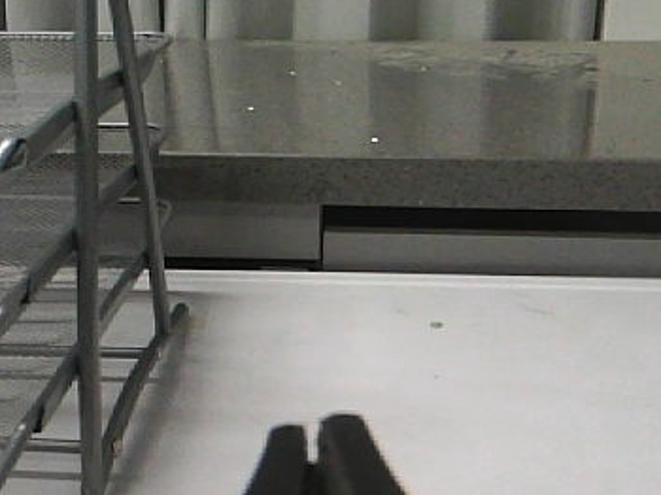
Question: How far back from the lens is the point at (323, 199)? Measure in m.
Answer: 0.684 m.

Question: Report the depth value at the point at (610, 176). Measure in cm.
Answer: 66.7 cm.

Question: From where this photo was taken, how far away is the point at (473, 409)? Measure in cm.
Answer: 53.0 cm.

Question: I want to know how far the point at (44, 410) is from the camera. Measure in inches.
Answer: 15.0 in.

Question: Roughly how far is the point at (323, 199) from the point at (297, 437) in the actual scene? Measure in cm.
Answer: 57.3 cm.

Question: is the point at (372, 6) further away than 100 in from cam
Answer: No.

